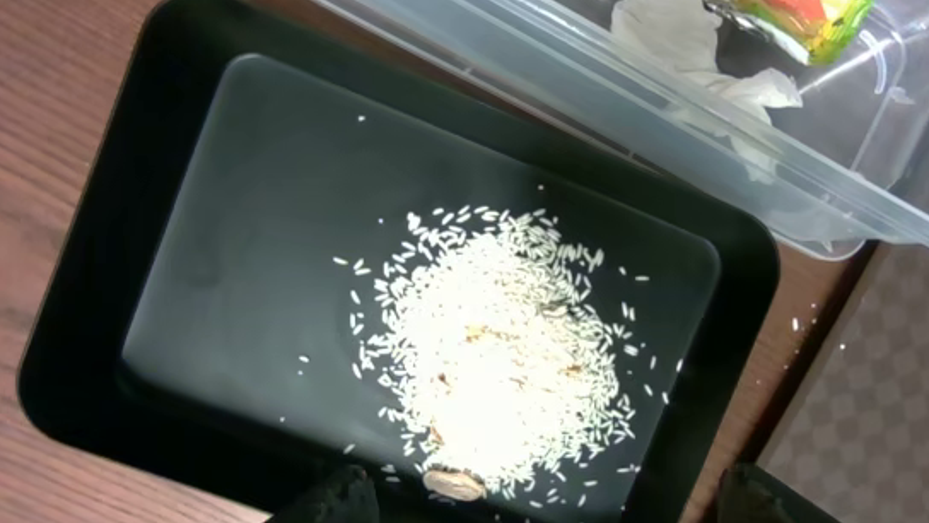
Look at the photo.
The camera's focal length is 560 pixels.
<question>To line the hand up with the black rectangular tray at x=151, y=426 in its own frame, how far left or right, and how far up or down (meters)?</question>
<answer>0.176 metres to the left, 0.088 metres down</answer>
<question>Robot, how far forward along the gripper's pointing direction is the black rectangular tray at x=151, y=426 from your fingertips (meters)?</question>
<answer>0.124 metres</answer>
